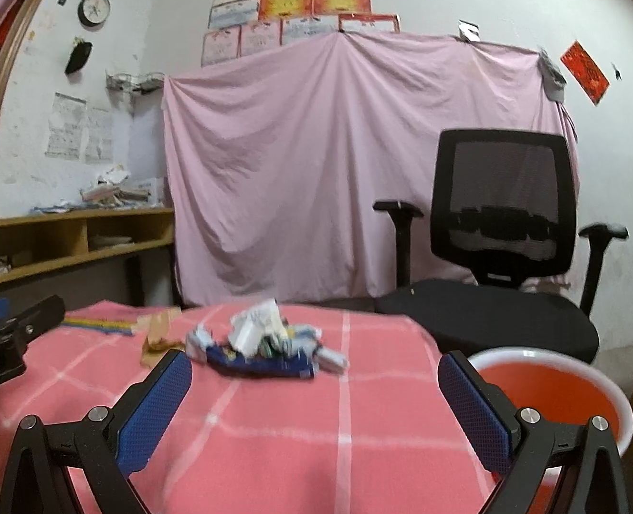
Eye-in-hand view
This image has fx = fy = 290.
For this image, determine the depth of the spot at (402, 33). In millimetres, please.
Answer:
~1001mm
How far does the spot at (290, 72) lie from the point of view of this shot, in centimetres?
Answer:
~108.9cm
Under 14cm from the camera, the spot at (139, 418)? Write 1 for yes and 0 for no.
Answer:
1
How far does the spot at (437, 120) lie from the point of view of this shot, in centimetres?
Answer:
~104.8cm
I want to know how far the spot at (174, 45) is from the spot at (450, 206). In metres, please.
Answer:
~1.568m
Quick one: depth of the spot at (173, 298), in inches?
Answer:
~50.5in
